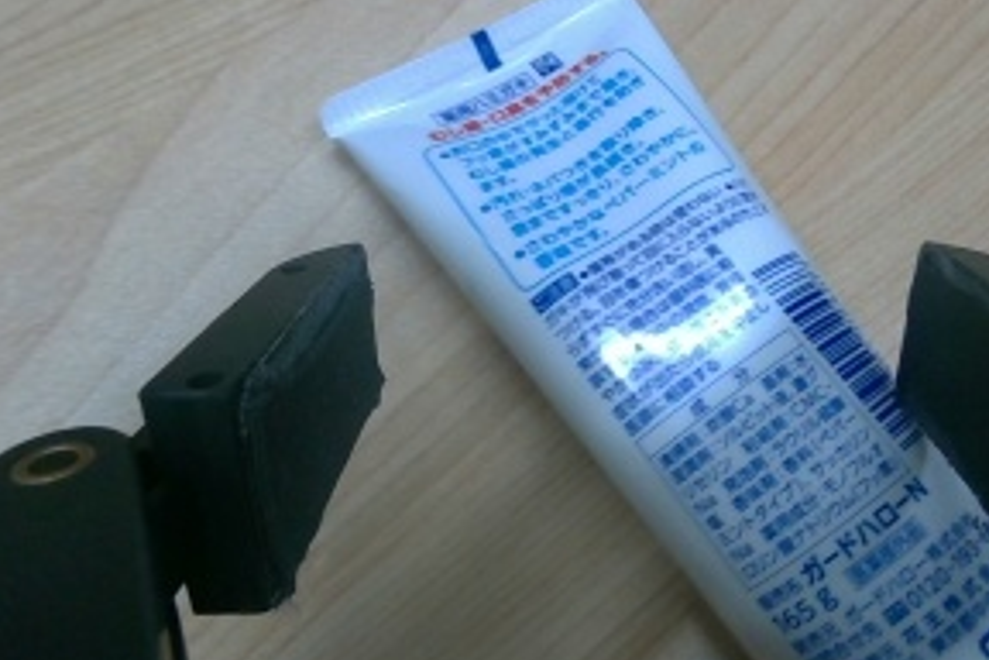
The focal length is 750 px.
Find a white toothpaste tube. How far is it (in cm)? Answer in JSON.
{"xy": [544, 152], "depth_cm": 12.5}
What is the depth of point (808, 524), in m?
0.096
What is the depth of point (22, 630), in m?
0.051
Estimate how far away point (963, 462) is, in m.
0.086
